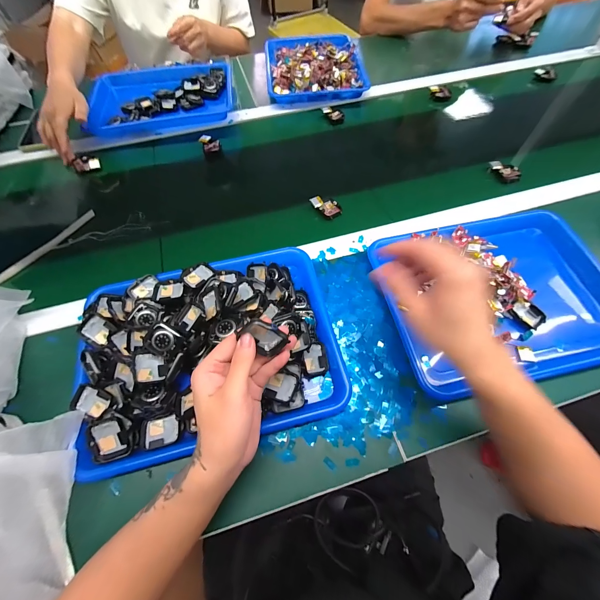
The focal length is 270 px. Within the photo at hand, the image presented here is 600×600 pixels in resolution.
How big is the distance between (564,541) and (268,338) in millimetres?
307

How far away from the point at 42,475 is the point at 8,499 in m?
0.03

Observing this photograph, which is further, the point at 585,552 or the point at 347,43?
the point at 347,43

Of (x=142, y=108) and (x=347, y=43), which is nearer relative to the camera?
(x=142, y=108)

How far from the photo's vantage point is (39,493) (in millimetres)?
276

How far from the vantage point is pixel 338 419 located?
34.0cm

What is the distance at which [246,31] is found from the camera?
823 mm

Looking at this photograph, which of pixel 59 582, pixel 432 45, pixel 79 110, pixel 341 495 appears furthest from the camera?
pixel 432 45

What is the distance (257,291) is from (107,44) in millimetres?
2199

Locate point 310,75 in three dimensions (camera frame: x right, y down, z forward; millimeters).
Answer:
(25, -529, 636)

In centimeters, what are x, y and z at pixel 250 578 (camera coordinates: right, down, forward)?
(-7.0, 39.0, 37.8)

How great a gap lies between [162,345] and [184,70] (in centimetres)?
73.6

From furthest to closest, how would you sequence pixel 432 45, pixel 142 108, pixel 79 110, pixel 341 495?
pixel 432 45 > pixel 142 108 > pixel 79 110 > pixel 341 495

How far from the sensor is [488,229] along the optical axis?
1.466 ft

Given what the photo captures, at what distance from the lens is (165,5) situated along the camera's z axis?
707 mm

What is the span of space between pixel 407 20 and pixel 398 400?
3.354 feet

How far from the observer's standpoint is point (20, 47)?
1.70 m

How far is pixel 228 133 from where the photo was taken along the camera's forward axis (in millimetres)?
647

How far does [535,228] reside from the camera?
45.7 centimetres

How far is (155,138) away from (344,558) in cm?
83.5

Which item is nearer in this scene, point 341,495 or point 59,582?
point 59,582

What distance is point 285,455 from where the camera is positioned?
325 mm

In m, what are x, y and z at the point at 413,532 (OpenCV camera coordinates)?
(0.176, 0.362, 0.420)
